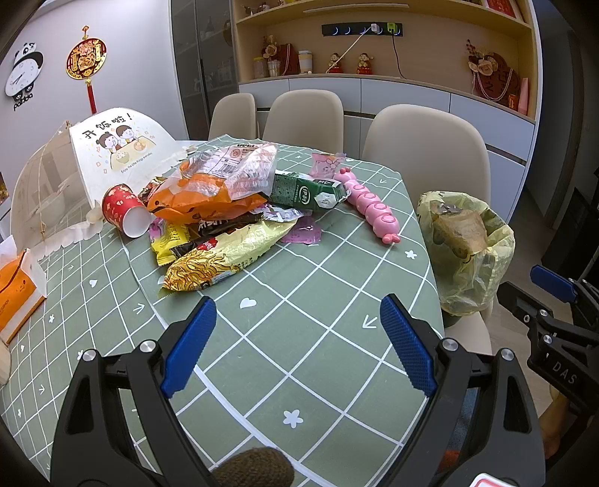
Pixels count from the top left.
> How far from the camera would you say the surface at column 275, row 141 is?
105.4cm
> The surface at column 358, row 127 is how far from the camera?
100.6cm
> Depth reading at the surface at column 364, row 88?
86.8cm
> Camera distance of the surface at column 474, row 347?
40.1cm
